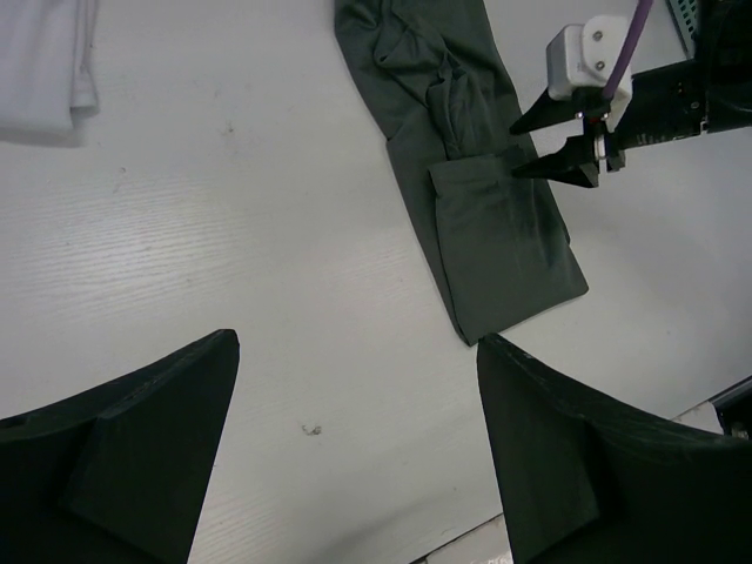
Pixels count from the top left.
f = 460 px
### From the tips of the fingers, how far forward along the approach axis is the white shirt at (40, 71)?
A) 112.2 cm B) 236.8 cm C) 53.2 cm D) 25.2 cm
D

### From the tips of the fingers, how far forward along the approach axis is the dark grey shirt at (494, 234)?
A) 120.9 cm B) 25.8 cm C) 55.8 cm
B

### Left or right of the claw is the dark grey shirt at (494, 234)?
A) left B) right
B

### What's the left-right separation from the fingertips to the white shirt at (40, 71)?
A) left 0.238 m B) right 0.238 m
A

